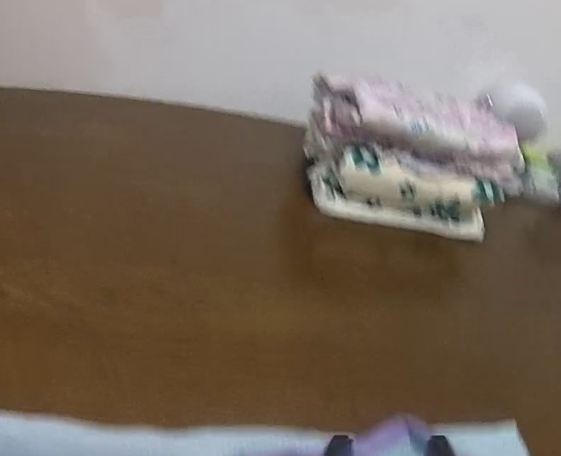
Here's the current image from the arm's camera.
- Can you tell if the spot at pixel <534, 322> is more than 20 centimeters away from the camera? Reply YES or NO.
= YES
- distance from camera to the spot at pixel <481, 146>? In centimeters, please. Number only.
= 41.4
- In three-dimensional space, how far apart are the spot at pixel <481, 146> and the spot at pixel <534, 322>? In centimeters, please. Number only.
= 15.4
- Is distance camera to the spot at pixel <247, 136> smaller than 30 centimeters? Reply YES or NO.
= NO
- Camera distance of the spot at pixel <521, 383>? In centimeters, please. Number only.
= 28.2
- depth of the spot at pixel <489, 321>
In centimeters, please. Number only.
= 33.4
